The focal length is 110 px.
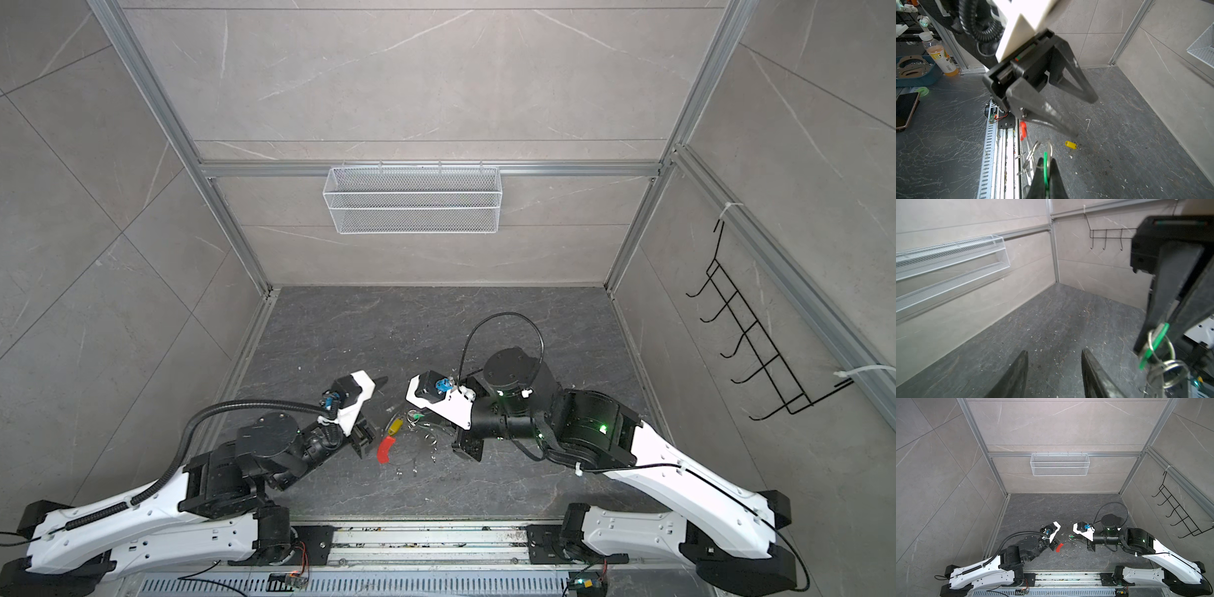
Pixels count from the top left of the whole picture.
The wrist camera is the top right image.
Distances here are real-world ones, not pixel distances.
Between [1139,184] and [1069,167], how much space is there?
0.26m

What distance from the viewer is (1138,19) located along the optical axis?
25.67 inches

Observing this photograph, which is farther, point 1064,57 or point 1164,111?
point 1164,111

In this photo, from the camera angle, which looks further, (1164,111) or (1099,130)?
(1164,111)

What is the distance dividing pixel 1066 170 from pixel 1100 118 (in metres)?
0.28

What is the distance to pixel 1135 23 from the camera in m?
0.67

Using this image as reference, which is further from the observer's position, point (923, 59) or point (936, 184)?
point (923, 59)

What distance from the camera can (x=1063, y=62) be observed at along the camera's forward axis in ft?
0.44

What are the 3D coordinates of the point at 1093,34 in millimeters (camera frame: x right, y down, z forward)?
(285, -376, 690)

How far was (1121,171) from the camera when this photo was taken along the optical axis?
0.42m

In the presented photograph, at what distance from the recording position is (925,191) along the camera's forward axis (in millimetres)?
345

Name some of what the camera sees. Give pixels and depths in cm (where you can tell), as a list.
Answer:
- yellow plastic-tagged key (1070, 144): 46.0 cm
- pale green plastic-tagged key (1045, 165): 7.8 cm
- sleeve (1022, 130)

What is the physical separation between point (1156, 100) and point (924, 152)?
1074 mm

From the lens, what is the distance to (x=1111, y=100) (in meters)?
0.62

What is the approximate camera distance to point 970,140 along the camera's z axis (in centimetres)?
44.0

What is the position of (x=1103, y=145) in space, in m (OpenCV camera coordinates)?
(0.236, 0.182, 0.474)

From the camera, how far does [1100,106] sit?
58.8cm

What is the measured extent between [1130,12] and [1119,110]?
1.727 feet
